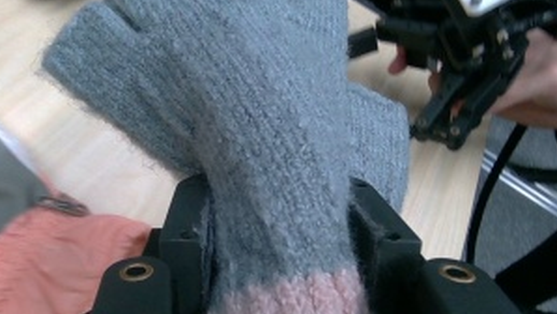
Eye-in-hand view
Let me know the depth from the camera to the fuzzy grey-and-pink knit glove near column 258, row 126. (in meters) 0.085m
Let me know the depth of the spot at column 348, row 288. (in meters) 0.076m
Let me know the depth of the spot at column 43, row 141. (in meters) 0.260m
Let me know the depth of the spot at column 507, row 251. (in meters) 1.284m
